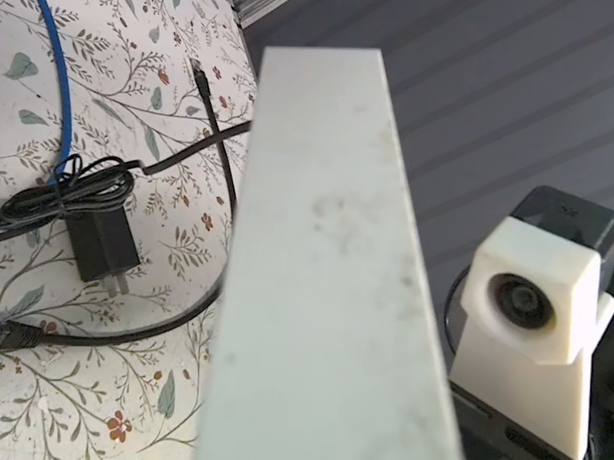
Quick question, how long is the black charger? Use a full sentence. The object referred to as the black charger is roughly 6.3 cm long.
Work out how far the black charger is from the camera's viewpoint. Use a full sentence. The depth at the black charger is 36.4 cm.
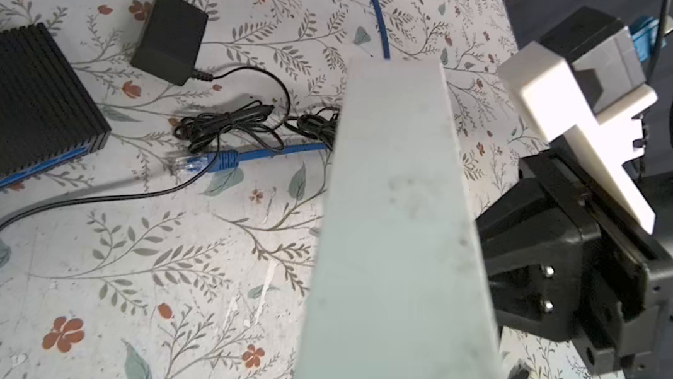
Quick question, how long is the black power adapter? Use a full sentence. The object referred to as the black power adapter is roughly 5.4 cm long.
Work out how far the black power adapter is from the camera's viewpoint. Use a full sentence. The depth at the black power adapter is 28.1 cm.
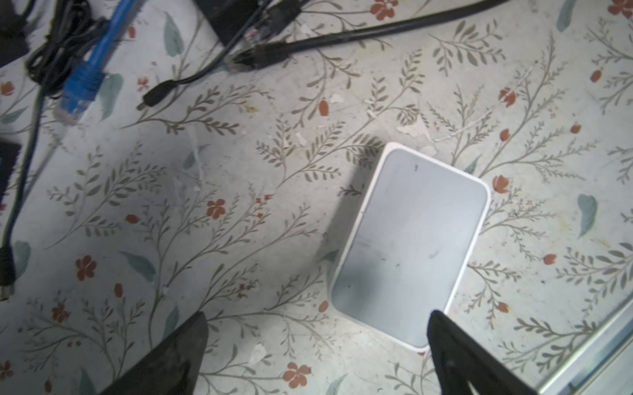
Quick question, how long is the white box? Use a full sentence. The object referred to as the white box is roughly 10.3 cm long.
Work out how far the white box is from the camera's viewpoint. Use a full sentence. The depth at the white box is 13.6 cm.
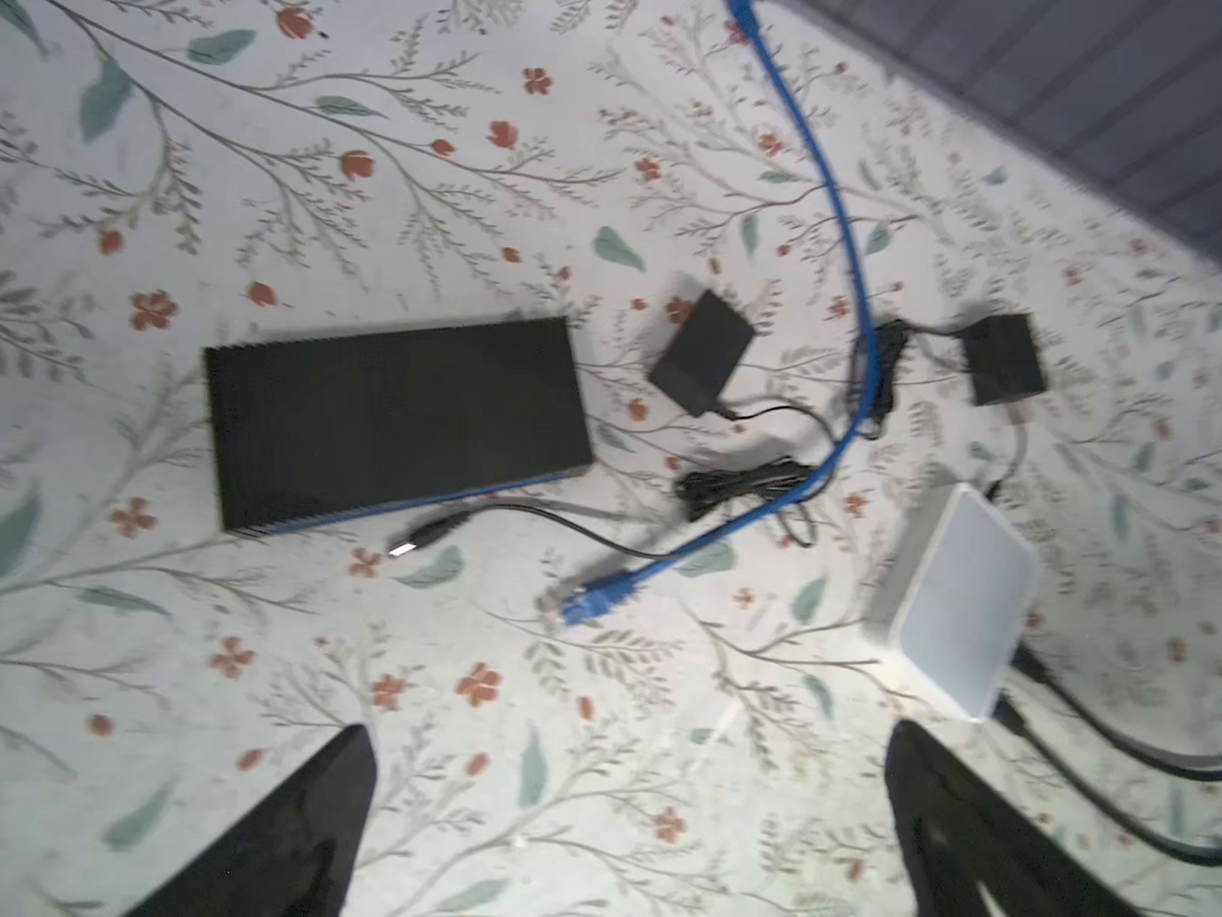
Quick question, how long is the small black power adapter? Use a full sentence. The object referred to as the small black power adapter is roughly 5.3 cm long.
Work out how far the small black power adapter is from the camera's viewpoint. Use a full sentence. The depth at the small black power adapter is 25.6 cm.
